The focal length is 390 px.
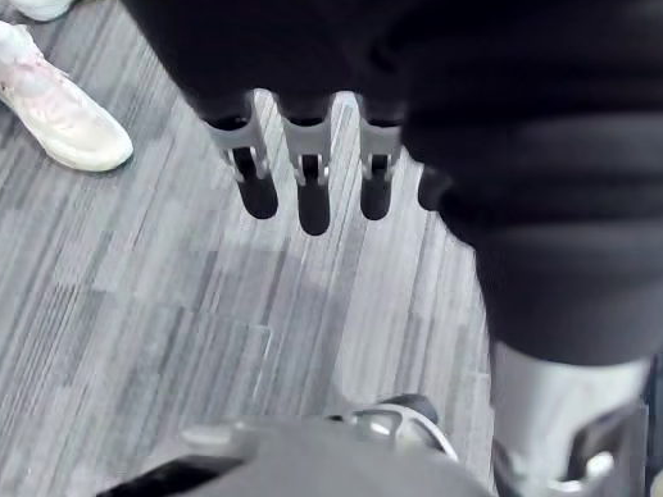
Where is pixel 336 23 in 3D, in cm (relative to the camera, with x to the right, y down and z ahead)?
(0.1, -3.4, 6.2)

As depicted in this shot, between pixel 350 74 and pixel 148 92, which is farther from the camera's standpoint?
pixel 148 92

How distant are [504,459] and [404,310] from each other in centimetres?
52.1

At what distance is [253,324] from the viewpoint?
1.905ft

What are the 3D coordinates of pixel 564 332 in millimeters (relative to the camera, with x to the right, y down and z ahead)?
(37, 13, 59)

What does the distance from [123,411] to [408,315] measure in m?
0.429

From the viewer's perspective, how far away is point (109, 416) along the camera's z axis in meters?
0.539

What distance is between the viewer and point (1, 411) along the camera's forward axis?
0.541 meters

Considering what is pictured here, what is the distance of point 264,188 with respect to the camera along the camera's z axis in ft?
0.531

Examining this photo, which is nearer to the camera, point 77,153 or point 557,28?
point 557,28

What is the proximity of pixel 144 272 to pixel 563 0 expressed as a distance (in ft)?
2.114

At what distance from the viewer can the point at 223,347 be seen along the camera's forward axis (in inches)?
22.43

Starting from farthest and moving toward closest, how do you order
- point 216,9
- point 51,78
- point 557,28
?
point 51,78 → point 216,9 → point 557,28

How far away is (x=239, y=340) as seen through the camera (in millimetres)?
573

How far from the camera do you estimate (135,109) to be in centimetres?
69.8

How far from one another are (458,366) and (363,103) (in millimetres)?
525

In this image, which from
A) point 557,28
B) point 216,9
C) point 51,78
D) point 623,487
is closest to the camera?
point 557,28

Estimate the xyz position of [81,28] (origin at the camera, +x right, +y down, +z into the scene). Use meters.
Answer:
(-0.439, -0.384, 0.750)

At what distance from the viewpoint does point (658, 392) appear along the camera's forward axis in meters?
0.509

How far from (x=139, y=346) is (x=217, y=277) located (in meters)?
0.147

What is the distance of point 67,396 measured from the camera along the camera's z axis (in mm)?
547

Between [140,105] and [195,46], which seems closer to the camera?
[195,46]

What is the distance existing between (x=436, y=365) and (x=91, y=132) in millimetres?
653
